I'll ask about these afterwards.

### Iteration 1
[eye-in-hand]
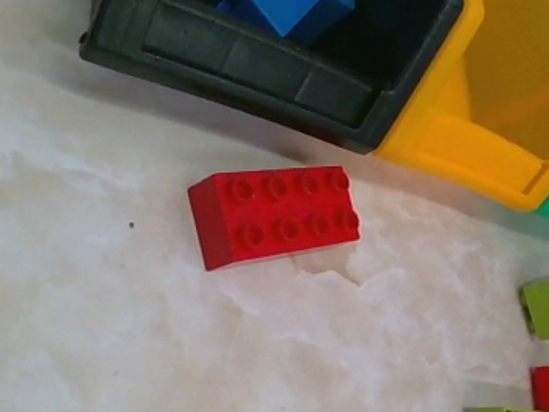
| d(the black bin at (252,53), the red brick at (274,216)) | 6 centimetres |

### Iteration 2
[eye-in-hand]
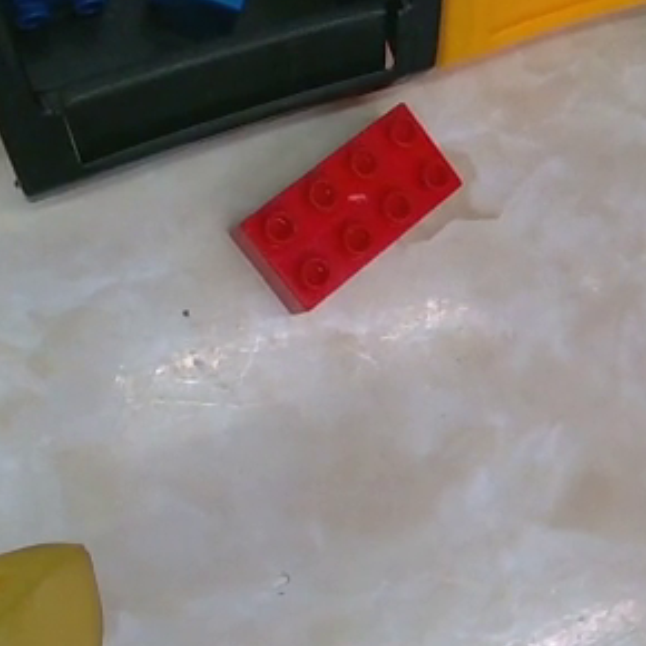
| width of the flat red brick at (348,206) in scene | 3 centimetres |
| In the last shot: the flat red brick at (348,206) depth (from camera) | 26 centimetres |
